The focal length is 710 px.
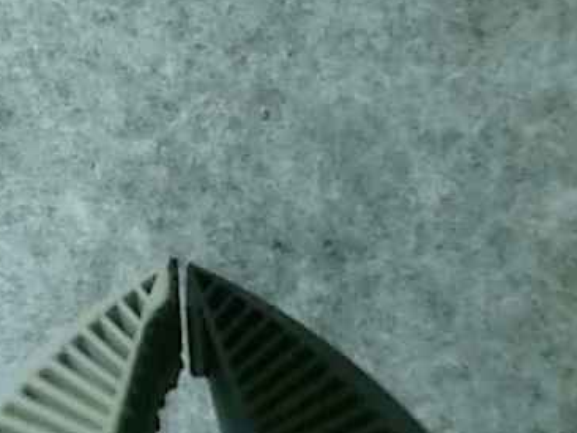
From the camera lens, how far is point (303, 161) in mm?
148

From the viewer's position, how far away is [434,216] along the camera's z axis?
0.15 meters

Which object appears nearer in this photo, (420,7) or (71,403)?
(71,403)

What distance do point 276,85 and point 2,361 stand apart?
0.08 meters

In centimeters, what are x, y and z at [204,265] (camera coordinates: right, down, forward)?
(-1.8, 1.0, 14.9)

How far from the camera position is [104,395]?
0.09 metres

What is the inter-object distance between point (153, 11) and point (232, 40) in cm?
1.7

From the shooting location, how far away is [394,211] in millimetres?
150

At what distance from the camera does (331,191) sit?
14.9cm

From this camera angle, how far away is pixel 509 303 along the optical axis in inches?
6.08

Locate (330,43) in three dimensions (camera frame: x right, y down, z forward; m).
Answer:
(0.009, -0.036, 0.146)

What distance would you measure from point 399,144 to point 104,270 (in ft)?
0.22

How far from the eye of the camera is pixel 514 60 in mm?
149

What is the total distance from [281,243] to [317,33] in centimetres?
4.4

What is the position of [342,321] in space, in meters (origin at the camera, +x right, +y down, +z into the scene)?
(0.011, 0.022, 0.152)

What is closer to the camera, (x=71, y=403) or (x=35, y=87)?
(x=71, y=403)

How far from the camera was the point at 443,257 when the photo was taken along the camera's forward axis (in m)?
0.15

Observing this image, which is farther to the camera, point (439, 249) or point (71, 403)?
point (439, 249)

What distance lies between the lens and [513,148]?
5.94 inches
